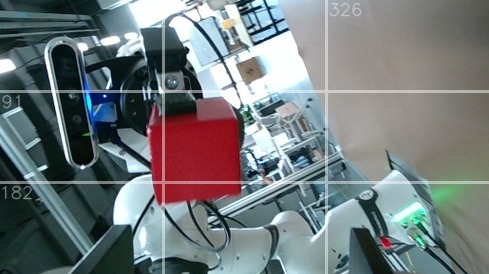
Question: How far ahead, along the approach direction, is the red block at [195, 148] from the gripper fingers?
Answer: Approximately 4.5 centimetres.

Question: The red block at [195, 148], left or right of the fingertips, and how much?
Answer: Left by 3.0 centimetres.

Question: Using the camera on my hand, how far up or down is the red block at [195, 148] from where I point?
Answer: Up by 2.9 centimetres.

